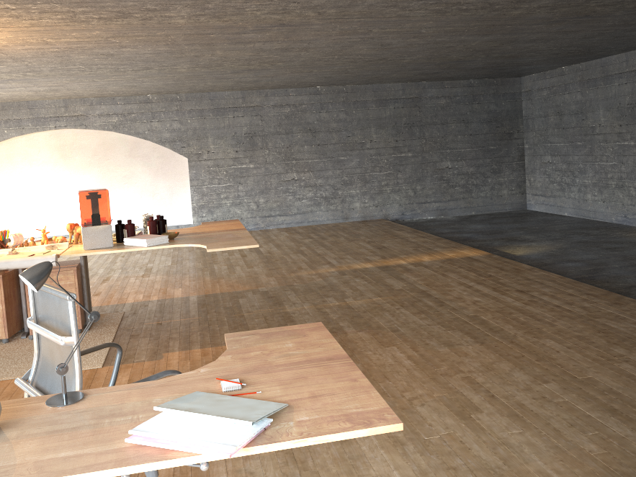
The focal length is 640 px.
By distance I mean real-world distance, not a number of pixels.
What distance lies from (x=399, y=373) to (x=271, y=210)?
7.80 metres

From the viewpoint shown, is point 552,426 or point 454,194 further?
point 454,194

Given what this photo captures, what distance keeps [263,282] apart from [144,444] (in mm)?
5429

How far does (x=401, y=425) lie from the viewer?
1.58 metres

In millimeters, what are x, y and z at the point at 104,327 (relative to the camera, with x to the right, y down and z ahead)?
(-1829, 756, 5507)

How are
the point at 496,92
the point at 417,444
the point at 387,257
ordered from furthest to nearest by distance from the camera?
the point at 496,92
the point at 387,257
the point at 417,444

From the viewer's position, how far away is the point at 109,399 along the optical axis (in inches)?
73.2

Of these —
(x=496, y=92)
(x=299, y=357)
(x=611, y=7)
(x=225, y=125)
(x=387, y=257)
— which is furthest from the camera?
(x=496, y=92)

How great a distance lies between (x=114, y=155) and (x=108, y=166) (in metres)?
0.23

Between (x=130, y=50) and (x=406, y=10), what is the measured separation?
2.83 meters

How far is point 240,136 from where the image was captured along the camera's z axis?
1126cm

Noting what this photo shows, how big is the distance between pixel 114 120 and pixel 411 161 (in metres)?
5.42

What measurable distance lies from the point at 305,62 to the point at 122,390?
6691mm

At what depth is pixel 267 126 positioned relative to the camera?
1133 centimetres

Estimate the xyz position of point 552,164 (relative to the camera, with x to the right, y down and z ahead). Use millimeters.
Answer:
(4265, -1347, 11514)

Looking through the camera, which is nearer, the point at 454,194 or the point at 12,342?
the point at 12,342

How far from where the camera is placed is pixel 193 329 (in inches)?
207

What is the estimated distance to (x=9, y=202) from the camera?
10938 millimetres

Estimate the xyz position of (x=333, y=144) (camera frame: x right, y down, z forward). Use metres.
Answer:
(0.29, -1.73, 11.62)

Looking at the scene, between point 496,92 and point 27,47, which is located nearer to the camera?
point 27,47

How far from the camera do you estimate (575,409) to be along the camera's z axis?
3.31m

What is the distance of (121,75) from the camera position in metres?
8.09

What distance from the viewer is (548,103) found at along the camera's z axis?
1139 centimetres
